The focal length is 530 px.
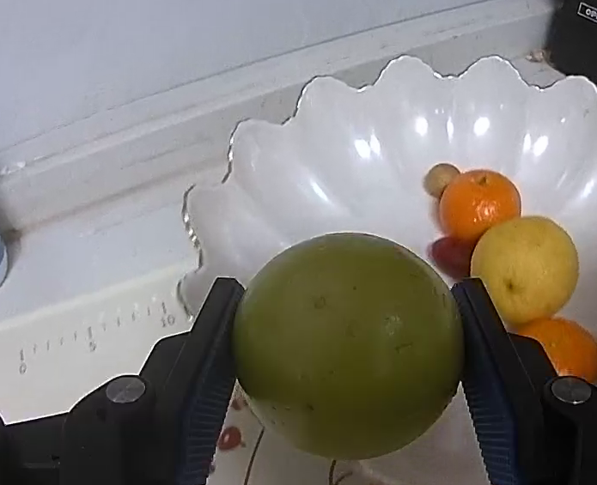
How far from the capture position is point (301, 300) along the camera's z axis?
0.094 m

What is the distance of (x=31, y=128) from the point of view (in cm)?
33.3

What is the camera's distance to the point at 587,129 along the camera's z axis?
0.298 meters

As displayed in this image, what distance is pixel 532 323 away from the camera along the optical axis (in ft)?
0.736

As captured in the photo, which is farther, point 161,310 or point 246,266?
point 161,310

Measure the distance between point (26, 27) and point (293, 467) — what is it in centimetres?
29.7

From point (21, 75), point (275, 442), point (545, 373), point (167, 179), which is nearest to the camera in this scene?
point (545, 373)

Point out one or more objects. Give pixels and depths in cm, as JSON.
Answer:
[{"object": "white scalloped bowl", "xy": [354, 140], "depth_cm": 33.0}, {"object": "large green fruit", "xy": [350, 346], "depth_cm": 9.0}]

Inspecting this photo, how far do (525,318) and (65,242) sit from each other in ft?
0.980

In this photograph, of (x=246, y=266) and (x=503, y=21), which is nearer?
(x=246, y=266)

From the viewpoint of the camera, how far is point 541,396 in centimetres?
7.7

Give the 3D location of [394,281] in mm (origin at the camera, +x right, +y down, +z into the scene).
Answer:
(17, 7, 95)

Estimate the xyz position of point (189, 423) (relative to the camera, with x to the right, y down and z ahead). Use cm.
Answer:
(-1.7, 2.9, 7.9)

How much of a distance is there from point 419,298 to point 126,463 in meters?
0.058

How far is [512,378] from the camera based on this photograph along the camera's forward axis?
0.081 meters

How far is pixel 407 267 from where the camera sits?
0.099 meters

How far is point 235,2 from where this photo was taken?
0.335 metres

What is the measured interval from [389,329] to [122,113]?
318mm
